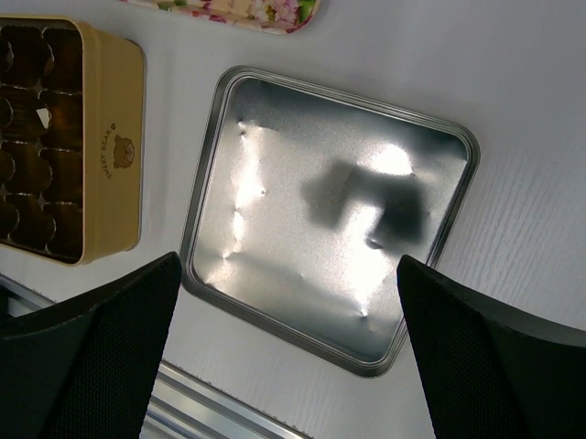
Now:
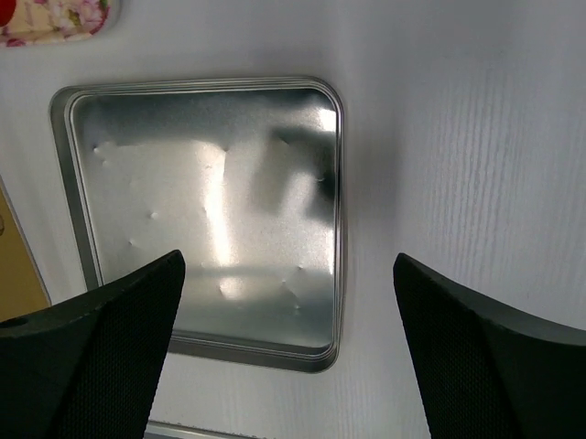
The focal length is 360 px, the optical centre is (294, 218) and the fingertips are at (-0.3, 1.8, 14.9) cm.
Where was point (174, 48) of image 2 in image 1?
[347, 63]
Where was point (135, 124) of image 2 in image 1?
[284, 114]
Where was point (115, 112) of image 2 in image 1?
[270, 98]
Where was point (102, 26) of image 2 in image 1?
[298, 29]
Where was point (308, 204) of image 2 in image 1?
[404, 233]
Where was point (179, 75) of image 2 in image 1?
[340, 86]
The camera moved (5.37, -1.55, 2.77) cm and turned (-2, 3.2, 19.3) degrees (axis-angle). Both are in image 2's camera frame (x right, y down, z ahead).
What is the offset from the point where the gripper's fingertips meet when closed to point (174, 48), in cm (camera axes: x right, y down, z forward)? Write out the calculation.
Match in image 1: (347, 63)
Lens distortion: small
Corrected for the turn = (347, 63) rotated by (2, -3.2, -19.3) degrees = (271, 43)
Parallax in x = 271 - 174 = 97 px
Pixels from centre = 271 - 294 = -23 px
Depth = (focal length * move right - pixels from centre * move ahead) / parallax = (360 * 5.37 - (-23) * 2.77) / 97 = (1933.2 - (-63.71)) / 97 = 1996.91 / 97 = 20.6 cm
Right of the camera ≈ -6.9 cm
Down from the camera ≈ -9.9 cm
Offset = (right, down, depth) - fingertips = (-6.9, -9.9, 20.6) - (-0.3, 1.8, 14.9) = (-6.6, -11.7, 5.7) cm
Is that point where the fingertips would close? no
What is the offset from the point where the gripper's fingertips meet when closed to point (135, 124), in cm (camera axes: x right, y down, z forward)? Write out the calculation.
Match in image 1: (284, 114)
Lens distortion: small
Corrected for the turn = (284, 114) rotated by (2, -3.2, -19.3) degrees = (227, 113)
Parallax in x = 227 - 135 = 92 px
Pixels from centre = 227 - 294 = -67 px
Depth = (focal length * move right - pixels from centre * move ahead) / parallax = (360 * 5.37 - (-67) * 2.77) / 92 = (1933.2 - (-185.59)) / 92 = 2118.79 / 92 = 23.0 cm
Right of the camera ≈ -10.3 cm
Down from the camera ≈ -6.1 cm
Offset = (right, down, depth) - fingertips = (-10.3, -6.1, 23.0) - (-0.3, 1.8, 14.9) = (-10.0, -7.9, 8.1) cm
Is that point where the fingertips would close? no
